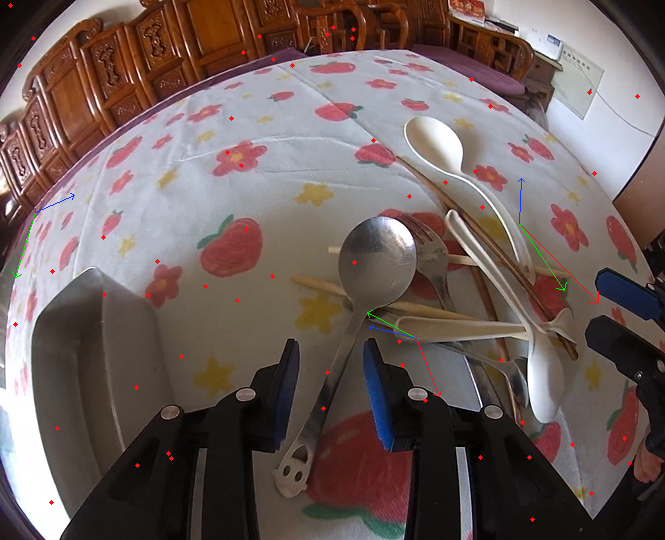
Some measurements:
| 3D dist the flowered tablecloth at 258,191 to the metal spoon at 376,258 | 11.4 centimetres |
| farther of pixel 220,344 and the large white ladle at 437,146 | The large white ladle at 437,146 |
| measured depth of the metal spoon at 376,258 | 14.0 centimetres |
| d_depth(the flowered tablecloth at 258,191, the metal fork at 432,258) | 5.1 centimetres |
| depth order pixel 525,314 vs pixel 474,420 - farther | Pixel 525,314 |
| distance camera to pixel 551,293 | 13.9 centimetres |
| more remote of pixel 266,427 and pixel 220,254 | Pixel 220,254 |
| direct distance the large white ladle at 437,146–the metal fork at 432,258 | 12.5 centimetres |
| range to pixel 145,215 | 19.3 centimetres |
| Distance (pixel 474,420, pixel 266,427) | 6.8 centimetres |
